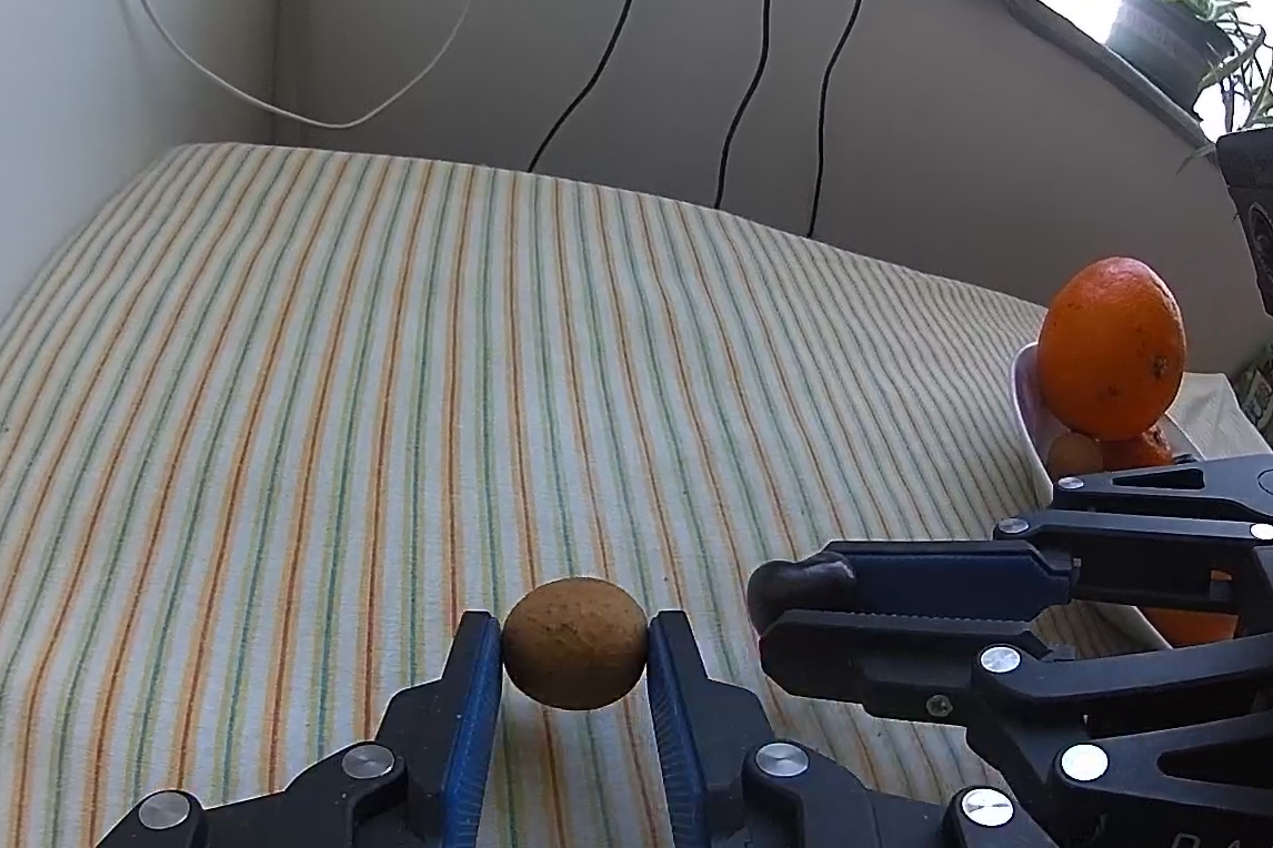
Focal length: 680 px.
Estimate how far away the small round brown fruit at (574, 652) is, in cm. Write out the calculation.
True span ≈ 2.3 cm
Edges: (574, 577), (574, 710)
Span in pixels = 710 − 577 = 133 px
Distance from the camera = focal length × true span ÷ span in pixels = 680 × 2.3 ÷ 133 = 11.8 cm
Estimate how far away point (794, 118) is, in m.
0.399
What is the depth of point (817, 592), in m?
0.127
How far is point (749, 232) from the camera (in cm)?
28.8
